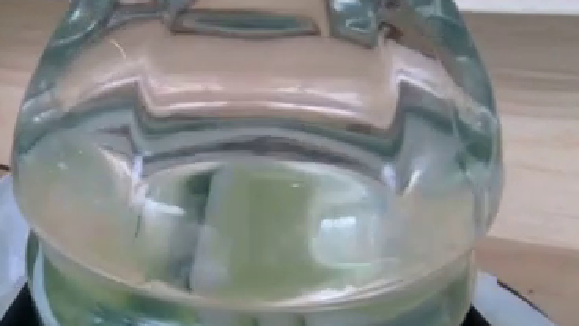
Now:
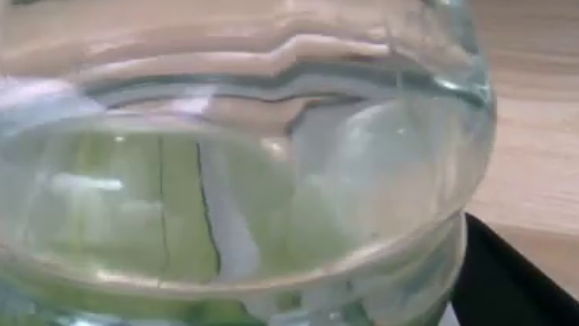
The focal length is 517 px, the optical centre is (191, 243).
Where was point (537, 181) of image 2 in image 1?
[528, 195]
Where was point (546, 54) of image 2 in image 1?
[539, 72]
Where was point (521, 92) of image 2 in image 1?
[515, 108]
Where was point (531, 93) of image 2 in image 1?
[523, 110]
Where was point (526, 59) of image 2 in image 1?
[519, 76]
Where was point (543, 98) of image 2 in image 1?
[535, 114]
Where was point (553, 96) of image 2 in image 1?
[544, 113]
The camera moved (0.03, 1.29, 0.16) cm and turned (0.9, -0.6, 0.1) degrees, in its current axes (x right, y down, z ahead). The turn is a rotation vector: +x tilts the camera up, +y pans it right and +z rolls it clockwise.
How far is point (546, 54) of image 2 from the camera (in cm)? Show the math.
Match in image 1: (539, 72)
Lens distortion: small
Corrected for the turn = (539, 72) rotated by (-0.9, 0.6, -0.1) degrees = (545, 79)
Disparity in y = 79 - 54 = 25 px
Pixels from centre = 79 - 243 = -164 px
Depth = (focal length · move down - pixels from centre · move ahead) / disparity = (517 · 1.29 - (-164) · 0.16) / 25 = (666.93 - (-26.24)) / 25 = 693.17 / 25 = 27.7 cm
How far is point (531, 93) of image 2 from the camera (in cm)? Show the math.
Match in image 1: (523, 110)
Lens distortion: small
Corrected for the turn = (523, 110) rotated by (-0.9, 0.6, -0.1) degrees = (529, 117)
Disparity in y = 117 - 93 = 24 px
Pixels from centre = 117 - 243 = -126 px
Depth = (focal length · move down - pixels from centre · move ahead) / disparity = (517 · 1.29 - (-126) · 0.16) / 24 = (666.93 - (-20.16)) / 24 = 687.09 / 24 = 28.6 cm
